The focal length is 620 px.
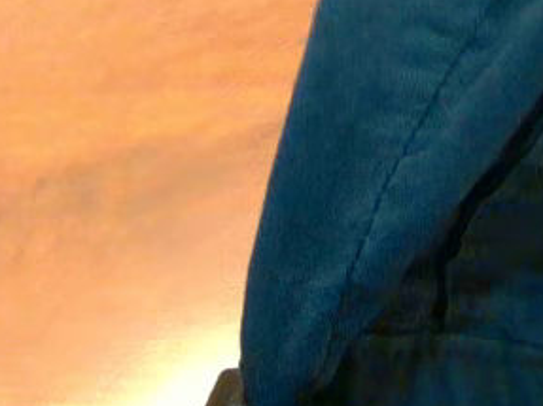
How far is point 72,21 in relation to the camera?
0.408 metres

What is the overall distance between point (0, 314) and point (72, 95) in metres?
0.151

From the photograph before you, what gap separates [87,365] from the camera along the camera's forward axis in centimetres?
38.5

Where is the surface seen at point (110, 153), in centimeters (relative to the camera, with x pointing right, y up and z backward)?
(-10.3, 3.2, -39.4)

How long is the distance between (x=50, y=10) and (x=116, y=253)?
173mm

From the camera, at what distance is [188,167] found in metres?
0.382

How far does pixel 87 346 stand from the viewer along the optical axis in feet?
1.267

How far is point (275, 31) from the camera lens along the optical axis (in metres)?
0.377

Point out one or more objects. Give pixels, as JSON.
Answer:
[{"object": "navy garment", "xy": [525, 140]}]

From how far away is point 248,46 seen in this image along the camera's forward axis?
0.380 m

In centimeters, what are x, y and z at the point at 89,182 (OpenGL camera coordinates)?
(-11.7, 1.4, -39.6)

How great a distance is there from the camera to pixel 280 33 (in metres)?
0.376

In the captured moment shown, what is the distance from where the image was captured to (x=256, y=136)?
0.374 metres

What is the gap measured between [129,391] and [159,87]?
19.1 cm

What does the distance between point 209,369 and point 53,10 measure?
0.848 ft
